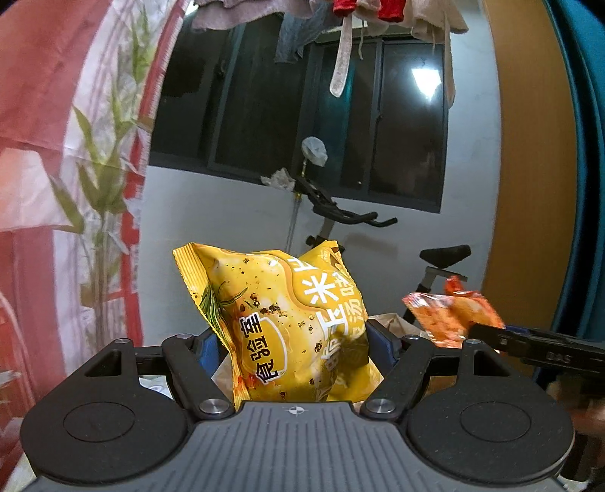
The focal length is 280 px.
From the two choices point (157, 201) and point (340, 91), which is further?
point (157, 201)

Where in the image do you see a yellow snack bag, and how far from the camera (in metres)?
(287, 325), 0.113 metres

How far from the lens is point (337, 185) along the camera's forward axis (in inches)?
74.35

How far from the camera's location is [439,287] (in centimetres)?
130.3

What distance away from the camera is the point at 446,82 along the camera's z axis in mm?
764

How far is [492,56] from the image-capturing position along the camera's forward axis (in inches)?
40.32

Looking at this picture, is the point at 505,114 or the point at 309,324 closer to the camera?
the point at 309,324

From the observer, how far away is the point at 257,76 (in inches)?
61.21

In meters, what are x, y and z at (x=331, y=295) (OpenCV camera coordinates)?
(0.016, 0.018, 0.126)

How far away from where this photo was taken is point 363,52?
164.7 cm

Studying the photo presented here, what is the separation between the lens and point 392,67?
153.9 centimetres

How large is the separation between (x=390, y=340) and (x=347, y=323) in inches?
0.90

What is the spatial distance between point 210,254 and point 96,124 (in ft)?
1.80

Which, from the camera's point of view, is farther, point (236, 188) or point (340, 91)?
point (236, 188)

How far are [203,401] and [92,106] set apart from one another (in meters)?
0.60

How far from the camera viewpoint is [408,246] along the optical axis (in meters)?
1.46

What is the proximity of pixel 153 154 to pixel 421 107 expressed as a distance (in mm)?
1529

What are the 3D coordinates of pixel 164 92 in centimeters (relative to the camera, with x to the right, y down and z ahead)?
(-64.1, -79.4, 110.4)
